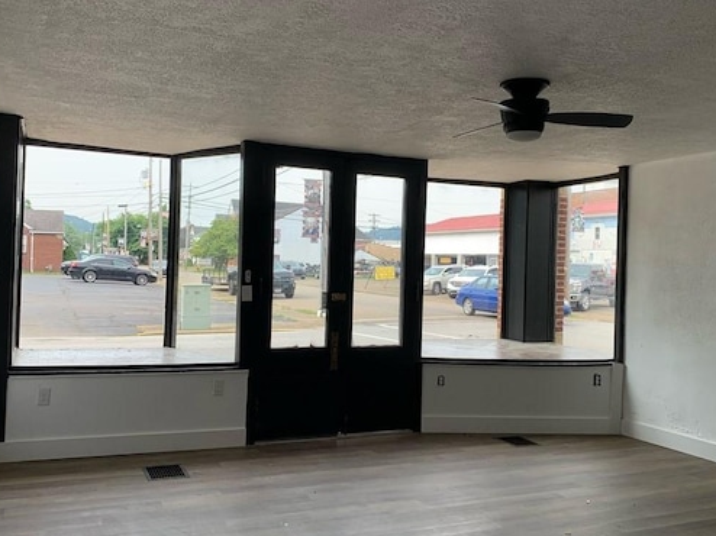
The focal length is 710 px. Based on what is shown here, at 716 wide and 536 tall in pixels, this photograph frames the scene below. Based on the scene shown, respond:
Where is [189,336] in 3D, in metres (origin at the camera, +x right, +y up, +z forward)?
(-1.33, -0.54, 5.65)

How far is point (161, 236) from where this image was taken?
5.72 m

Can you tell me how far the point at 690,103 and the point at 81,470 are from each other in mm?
4158

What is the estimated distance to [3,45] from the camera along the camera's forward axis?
10.0 ft

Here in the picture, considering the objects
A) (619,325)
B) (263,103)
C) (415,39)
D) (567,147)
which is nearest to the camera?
(415,39)

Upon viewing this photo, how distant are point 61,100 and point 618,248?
4.39 meters

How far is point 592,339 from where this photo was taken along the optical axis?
20.8 feet

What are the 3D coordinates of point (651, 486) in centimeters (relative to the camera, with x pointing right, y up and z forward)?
(186, -138, 445)

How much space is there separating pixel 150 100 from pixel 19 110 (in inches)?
37.4

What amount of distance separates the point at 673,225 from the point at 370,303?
7.98 ft

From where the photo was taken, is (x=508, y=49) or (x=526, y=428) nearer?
(x=508, y=49)

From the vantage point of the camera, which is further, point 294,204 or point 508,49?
point 294,204

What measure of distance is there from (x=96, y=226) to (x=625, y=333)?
4320mm

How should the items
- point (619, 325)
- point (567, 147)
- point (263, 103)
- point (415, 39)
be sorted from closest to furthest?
point (415, 39) < point (263, 103) < point (567, 147) < point (619, 325)

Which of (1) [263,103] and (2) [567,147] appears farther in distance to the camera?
(2) [567,147]

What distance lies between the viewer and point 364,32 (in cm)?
277

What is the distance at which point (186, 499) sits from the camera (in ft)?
13.2

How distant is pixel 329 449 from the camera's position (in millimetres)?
5162

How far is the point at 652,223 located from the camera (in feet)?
18.4

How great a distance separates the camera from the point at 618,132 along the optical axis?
14.7ft

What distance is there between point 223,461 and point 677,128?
3613mm

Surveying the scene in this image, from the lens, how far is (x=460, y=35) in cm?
277

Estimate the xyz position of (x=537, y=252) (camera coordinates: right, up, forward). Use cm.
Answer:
(172, 15, 679)
